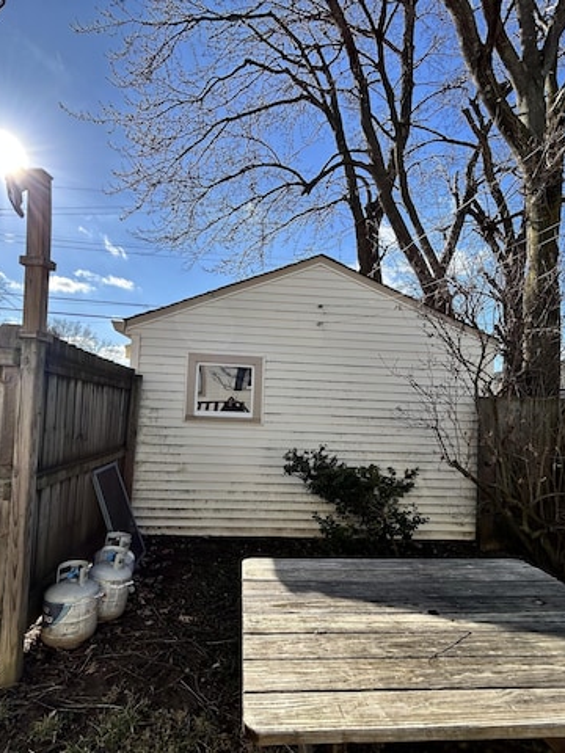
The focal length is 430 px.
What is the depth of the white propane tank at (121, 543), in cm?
347.3
